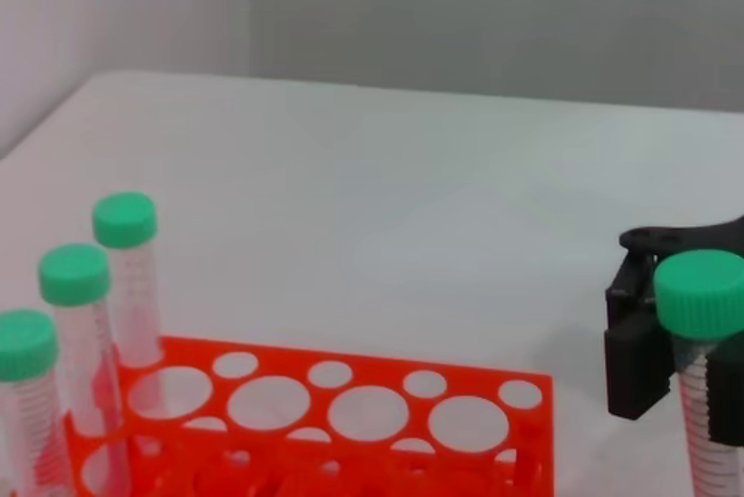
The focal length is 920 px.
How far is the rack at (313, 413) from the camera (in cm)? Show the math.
Actual size ~ 15.0 cm
Edge pixels: (127, 416), (553, 416)
Size in the image = 553 - 127 = 426 px
Depth = focal length * actual size / size in the image = 920 * 15.0 / 426 = 32.4 cm
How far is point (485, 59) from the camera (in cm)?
118.5
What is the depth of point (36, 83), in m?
0.70
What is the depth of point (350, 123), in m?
0.73
